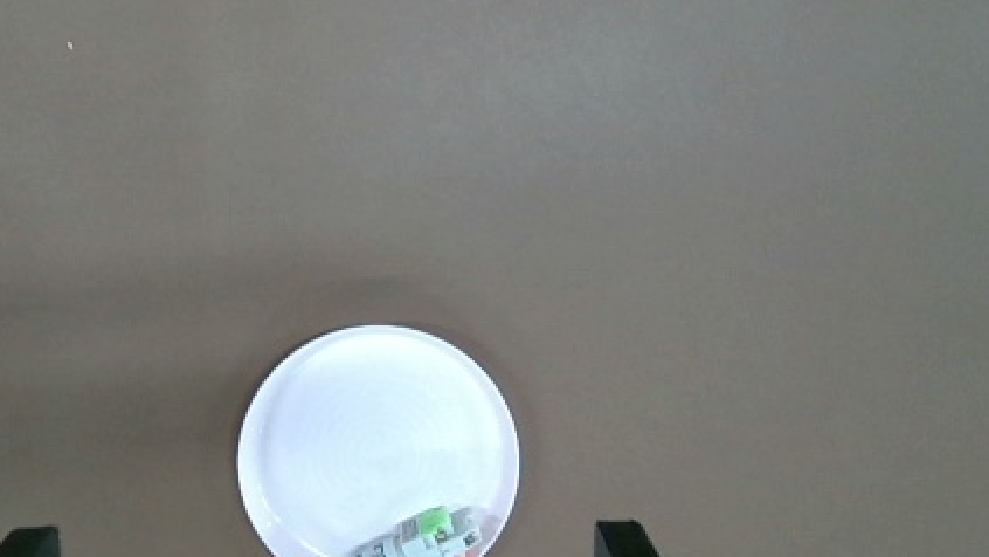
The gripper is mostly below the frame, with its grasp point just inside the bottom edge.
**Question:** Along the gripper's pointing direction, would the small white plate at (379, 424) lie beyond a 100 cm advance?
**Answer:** no

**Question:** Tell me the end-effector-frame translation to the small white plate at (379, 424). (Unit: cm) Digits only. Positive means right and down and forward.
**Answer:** (0.9, 13.2, 42.7)

